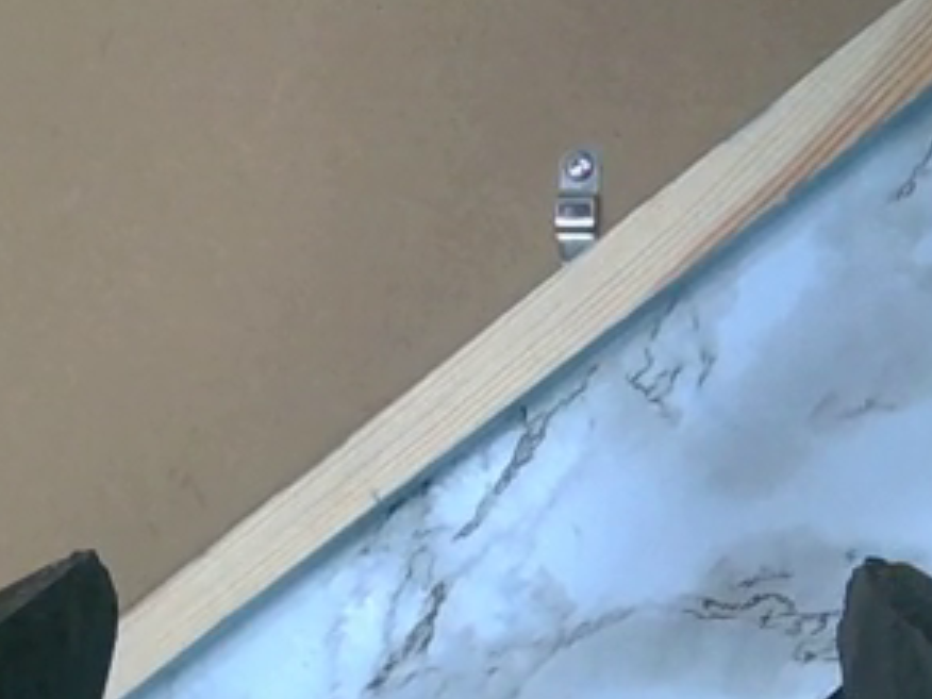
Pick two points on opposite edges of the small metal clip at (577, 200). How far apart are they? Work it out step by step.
True size ~ 2.0 cm
Edges: (577, 151), (577, 253)
Apparent size = 253 - 151 = 102 px
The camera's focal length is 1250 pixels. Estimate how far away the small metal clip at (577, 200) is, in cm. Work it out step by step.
Distance from the camera = focal length * true size / apparent size = 1250 * 2.0 / 102 = 24.5 cm
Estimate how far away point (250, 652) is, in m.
0.28
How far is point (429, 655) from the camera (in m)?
0.27
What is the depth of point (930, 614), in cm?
12.1
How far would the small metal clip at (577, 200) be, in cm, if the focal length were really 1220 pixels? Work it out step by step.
Distance from the camera = focal length * true size / apparent size = 1220 * 2.0 / 102 = 23.9 cm
